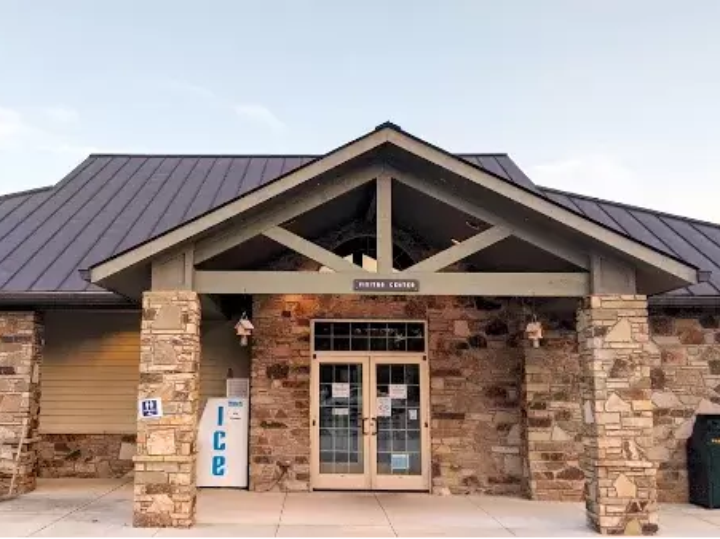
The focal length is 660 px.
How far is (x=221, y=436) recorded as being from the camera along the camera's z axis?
31.6 ft

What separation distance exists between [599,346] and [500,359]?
246cm

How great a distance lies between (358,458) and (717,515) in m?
4.55

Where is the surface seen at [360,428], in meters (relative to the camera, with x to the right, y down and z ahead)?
(0.00, 2.29, 9.55)

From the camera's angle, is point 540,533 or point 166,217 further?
point 166,217

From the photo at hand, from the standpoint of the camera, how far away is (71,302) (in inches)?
338

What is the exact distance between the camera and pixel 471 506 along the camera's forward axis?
840 cm

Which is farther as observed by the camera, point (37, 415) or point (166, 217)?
point (166, 217)

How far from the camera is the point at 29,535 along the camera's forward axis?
256 inches

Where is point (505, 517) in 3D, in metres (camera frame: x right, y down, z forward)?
(1.69, 2.89, 7.72)

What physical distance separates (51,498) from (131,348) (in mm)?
2634

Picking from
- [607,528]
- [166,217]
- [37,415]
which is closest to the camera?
[607,528]

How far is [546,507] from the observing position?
8.33 m

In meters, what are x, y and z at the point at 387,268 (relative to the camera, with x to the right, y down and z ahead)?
(0.29, -0.01, 7.01)

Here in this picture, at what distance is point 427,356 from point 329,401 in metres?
1.55

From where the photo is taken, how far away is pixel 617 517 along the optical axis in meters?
6.81

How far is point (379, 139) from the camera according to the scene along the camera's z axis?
6.90m

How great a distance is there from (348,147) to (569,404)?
474 cm

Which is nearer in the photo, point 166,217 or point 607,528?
point 607,528

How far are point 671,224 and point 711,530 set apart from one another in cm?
544

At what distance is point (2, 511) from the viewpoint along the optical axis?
7.69m

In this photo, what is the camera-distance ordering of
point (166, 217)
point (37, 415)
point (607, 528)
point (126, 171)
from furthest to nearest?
point (126, 171) → point (166, 217) → point (37, 415) → point (607, 528)

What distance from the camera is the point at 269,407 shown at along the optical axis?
9.45 metres
